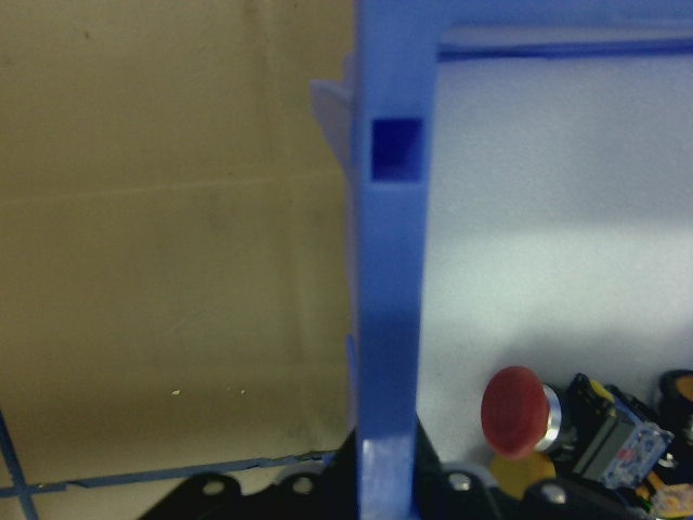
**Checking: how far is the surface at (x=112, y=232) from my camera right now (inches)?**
13.7in

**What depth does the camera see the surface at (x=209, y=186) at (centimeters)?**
34.5cm

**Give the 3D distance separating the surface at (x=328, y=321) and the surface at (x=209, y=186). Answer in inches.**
5.2in

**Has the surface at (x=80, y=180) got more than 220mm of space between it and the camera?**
yes

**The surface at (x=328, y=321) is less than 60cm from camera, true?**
yes

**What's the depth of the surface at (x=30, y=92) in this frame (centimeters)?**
31.6cm

